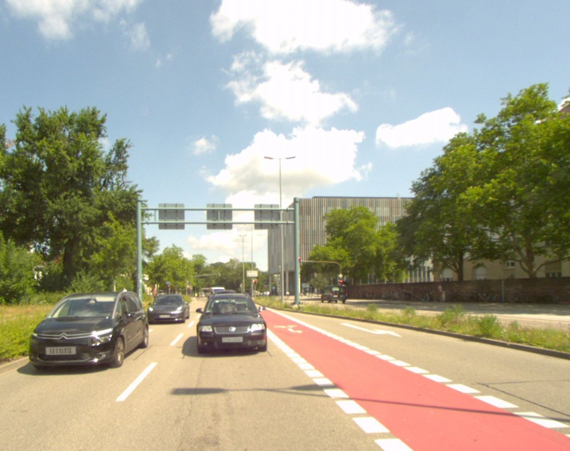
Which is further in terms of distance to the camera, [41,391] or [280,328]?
[280,328]

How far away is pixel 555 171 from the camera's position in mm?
31113

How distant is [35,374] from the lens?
23.1 ft

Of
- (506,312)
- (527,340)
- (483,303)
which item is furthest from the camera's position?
(483,303)

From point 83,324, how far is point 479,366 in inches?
317

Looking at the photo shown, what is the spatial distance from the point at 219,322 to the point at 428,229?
1357 inches

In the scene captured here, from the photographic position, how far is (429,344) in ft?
37.3

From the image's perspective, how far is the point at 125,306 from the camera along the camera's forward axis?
30.5 ft

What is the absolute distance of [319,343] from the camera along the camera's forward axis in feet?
39.1

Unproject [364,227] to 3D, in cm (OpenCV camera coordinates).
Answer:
(1173, 76, 6561)

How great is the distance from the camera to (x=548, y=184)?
30.4 metres

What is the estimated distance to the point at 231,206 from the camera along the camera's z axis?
2792 cm

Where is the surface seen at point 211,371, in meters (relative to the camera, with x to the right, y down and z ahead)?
(-1.51, 2.99, 7.77)

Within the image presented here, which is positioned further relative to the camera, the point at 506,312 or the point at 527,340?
the point at 506,312

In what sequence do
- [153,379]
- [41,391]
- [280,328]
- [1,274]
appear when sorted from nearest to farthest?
[41,391] → [153,379] → [280,328] → [1,274]

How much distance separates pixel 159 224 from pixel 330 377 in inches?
842

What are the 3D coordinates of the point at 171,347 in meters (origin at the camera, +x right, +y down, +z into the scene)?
(-3.45, 3.62, 11.33)

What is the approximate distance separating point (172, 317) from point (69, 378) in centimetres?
1108

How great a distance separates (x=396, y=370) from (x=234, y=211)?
2092cm

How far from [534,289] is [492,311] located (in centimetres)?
906

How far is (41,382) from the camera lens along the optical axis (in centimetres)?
673

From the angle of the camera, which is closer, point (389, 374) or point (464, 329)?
point (389, 374)

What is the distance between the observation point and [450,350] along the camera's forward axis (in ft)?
34.0
